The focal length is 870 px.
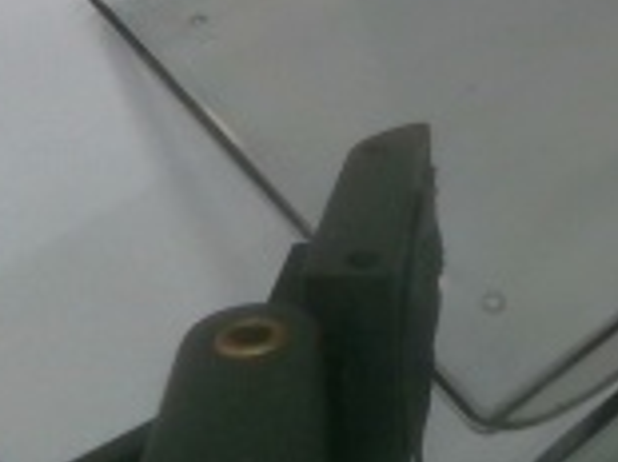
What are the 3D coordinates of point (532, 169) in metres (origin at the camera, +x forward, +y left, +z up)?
(0.168, -0.045, 0.012)

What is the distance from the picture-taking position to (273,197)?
16.3cm

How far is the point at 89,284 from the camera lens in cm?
15.5

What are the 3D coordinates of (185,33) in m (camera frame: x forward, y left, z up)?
(0.181, 0.025, 0.041)

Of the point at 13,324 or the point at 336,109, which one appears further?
the point at 336,109

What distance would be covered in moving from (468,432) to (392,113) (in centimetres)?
6.5

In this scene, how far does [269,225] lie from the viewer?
16.1 cm

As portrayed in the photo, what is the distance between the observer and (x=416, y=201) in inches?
3.39

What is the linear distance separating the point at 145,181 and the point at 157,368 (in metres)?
0.036

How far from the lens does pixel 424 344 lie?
83 millimetres

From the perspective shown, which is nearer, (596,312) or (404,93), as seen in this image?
(596,312)

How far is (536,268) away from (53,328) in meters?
0.083

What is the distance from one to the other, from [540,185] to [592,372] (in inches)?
1.54

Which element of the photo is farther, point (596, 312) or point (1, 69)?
point (1, 69)

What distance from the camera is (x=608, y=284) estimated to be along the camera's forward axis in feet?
0.507

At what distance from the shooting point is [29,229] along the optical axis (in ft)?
0.525

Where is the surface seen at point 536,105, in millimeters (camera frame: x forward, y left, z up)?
(175, -48, 26)

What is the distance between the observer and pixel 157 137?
170 millimetres

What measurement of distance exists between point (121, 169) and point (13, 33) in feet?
0.128

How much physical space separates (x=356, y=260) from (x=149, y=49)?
4.56 inches

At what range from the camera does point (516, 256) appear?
0.158 m
